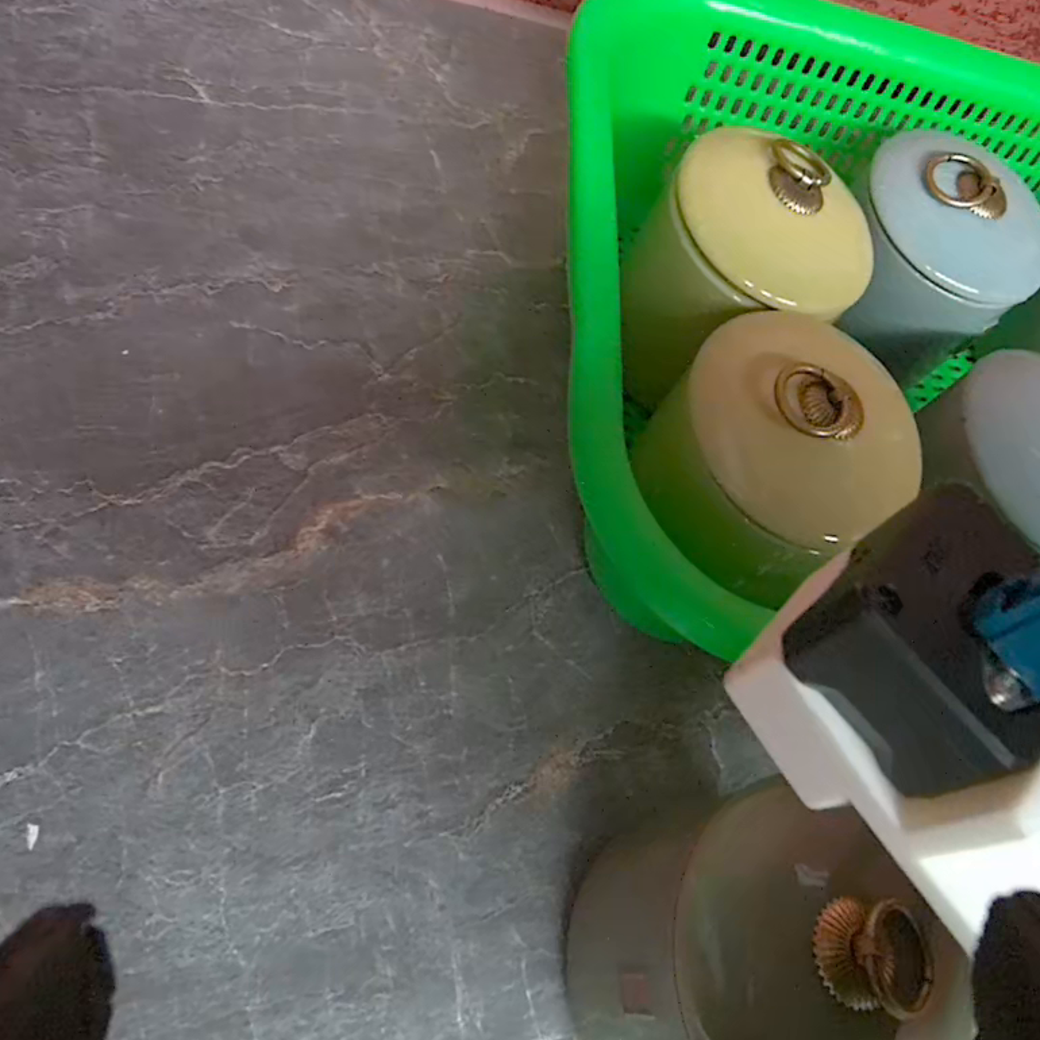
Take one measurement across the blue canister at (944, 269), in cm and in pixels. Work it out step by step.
Real size ~ 7.4 cm
Endpoints: (867, 171), (990, 327)
Size in the image = sqrt((990 - 867)**2 + (327 - 171)**2) = 199 px
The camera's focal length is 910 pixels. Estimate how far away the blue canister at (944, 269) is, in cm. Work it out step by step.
Depth = focal length * real size / size in the image = 910 * 7.4 / 199 = 33.8 cm
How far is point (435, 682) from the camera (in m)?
0.308
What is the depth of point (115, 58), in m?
0.382
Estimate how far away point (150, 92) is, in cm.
38.0
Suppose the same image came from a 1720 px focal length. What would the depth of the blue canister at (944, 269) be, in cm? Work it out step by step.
Depth = focal length * real size / size in the image = 1720 * 7.4 / 199 = 64.0 cm
